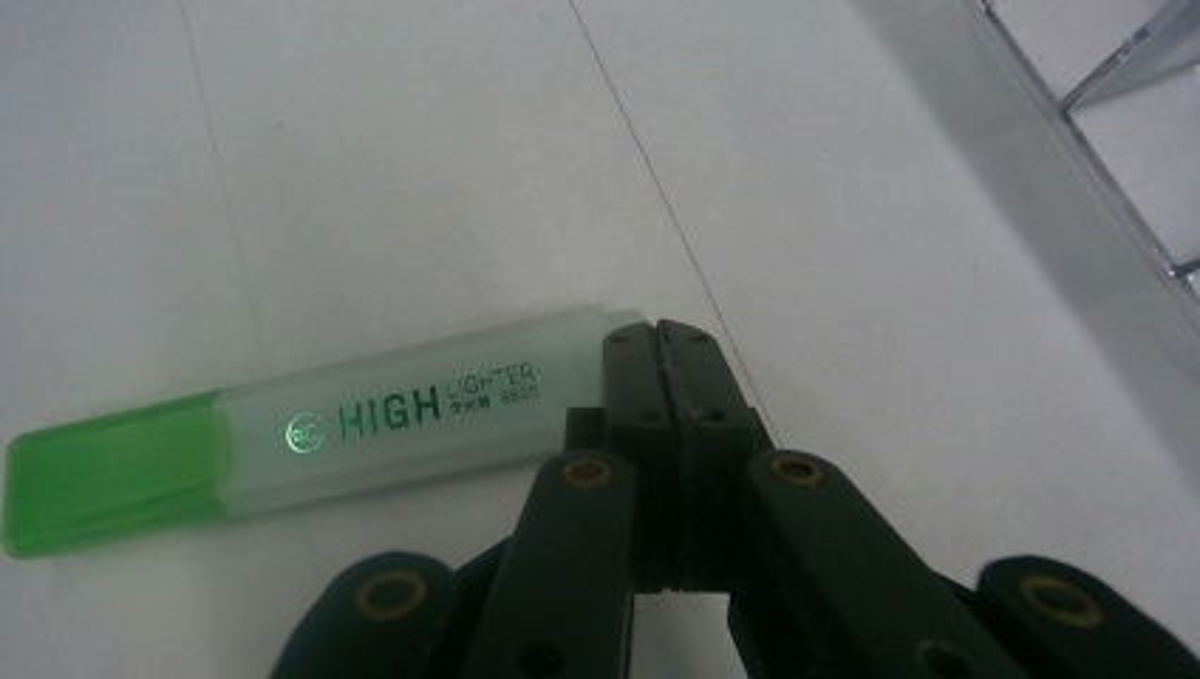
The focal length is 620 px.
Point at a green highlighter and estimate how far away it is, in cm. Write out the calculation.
Location: (448, 405)
Edge pixels: (309, 373), (336, 494)
Span in pixels = sqrt((336 - 309)^2 + (494 - 373)^2) = 124 px
Real span ≈ 2.4 cm
Distance from the camera = focal length * real span / span in pixels = 620 * 2.4 / 124 = 12.0 cm
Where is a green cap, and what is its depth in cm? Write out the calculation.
Location: (114, 476)
Edge pixels: (99, 420), (125, 536)
Span in pixels = sqrt((125 - 99)^2 + (536 - 420)^2) = 119 px
Real span ≈ 2.3 cm
Distance from the camera = focal length * real span / span in pixels = 620 * 2.3 / 119 = 12.0 cm
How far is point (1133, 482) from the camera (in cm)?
11.5
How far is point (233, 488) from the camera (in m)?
0.111
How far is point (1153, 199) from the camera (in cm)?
12.9
